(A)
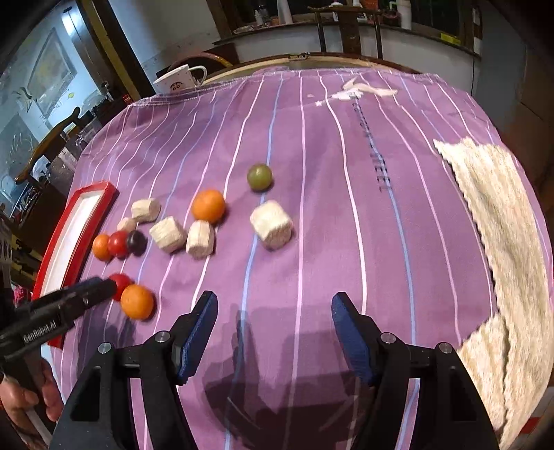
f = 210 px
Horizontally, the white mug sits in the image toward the left.
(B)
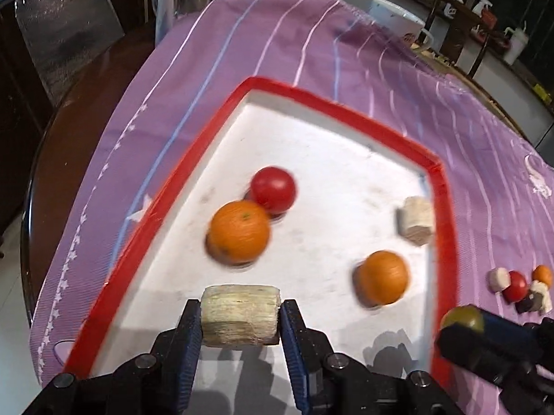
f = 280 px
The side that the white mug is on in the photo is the right.
